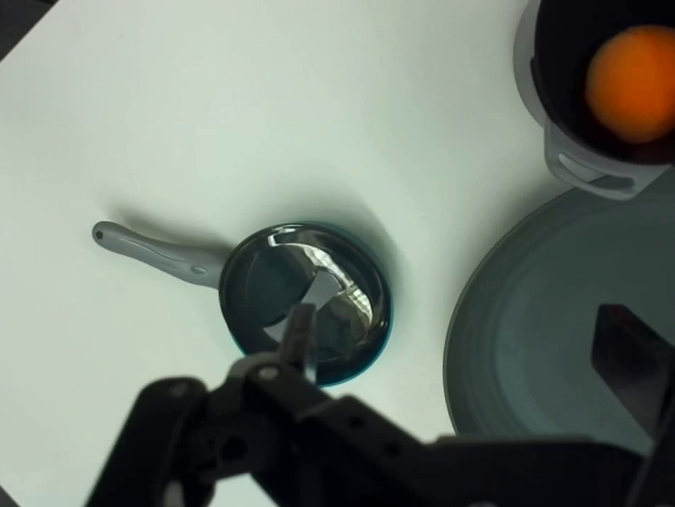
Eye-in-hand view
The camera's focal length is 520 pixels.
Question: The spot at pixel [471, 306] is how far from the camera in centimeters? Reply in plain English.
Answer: In this image, the depth of the spot at pixel [471, 306] is roughly 32.9 cm.

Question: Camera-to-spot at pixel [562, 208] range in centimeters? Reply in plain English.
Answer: From where the picture was taken, the spot at pixel [562, 208] is about 31.3 cm away.

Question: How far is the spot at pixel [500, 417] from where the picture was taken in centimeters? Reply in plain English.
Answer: The spot at pixel [500, 417] appears at a camera distance of 35.2 cm.

